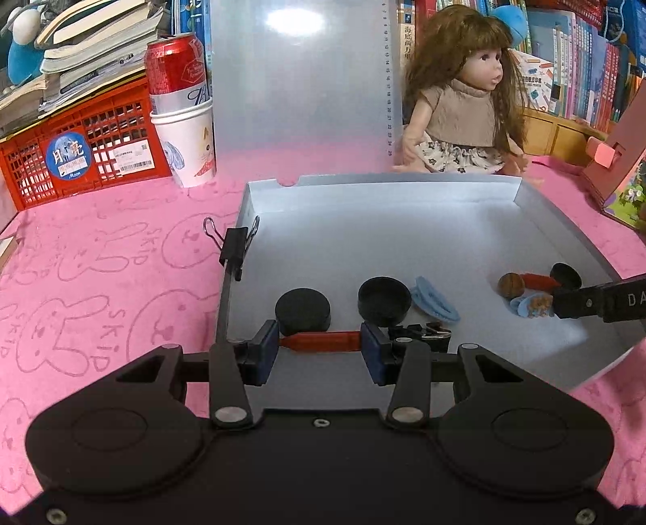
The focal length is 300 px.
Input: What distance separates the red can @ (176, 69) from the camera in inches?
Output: 9.3 inches
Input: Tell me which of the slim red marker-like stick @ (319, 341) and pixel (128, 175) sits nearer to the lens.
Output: the slim red marker-like stick @ (319, 341)
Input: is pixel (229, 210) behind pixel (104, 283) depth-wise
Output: yes
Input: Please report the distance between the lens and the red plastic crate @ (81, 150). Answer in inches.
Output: 12.6 inches
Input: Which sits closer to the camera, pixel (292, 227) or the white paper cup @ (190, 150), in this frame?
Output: pixel (292, 227)
